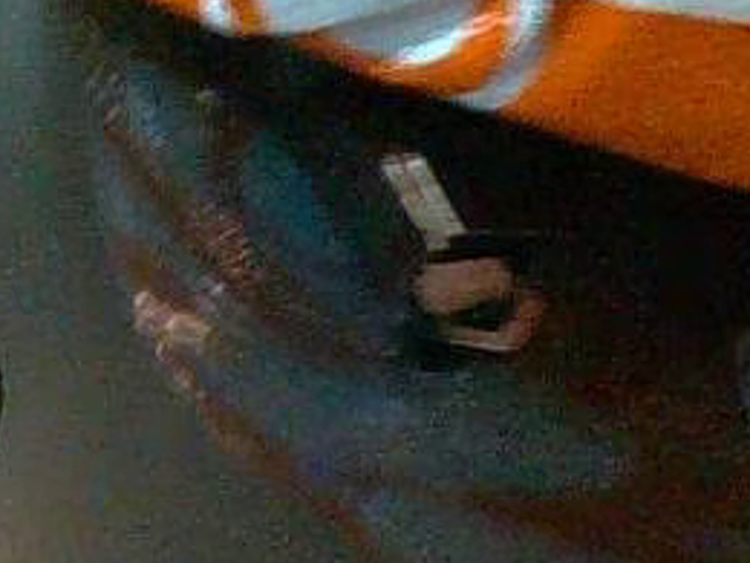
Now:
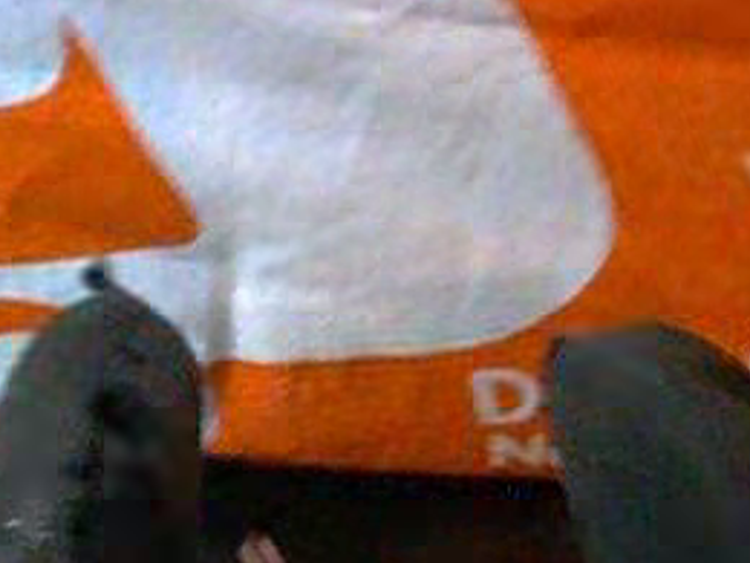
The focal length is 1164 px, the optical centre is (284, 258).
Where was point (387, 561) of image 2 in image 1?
[689, 285]
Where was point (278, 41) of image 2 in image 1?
out of view
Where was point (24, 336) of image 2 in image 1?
out of view
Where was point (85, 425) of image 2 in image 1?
on the gripper
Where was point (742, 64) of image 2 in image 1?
out of view
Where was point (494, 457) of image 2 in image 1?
out of view
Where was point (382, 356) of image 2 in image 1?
out of view
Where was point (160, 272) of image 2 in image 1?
out of view
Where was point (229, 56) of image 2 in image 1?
out of view
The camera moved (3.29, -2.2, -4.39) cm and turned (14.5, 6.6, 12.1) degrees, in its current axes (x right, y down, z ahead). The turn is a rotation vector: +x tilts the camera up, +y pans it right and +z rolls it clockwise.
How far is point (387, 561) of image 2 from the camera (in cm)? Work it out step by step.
In image 1: (689, 285)
Lens distortion: small
Without the rotation = (689, 285) rotated by (-14.5, -6.6, -12.1) degrees = (581, 507)
Disparity in x = 581 - 387 = 194 px
Pixels from centre = 581 - 284 = 297 px
Depth = (focal length × move right - pixels from centre × move ahead) / disparity = (1164 × 3.29 - 297 × (-4.39)) / 194 = (3829.56 - (-1303.83)) / 194 = 5133.39 / 194 = 26.5 cm
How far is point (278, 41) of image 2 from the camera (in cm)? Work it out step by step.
In image 1: out of view, so can't triangulate
Depth by eye ≈ 18.8 cm
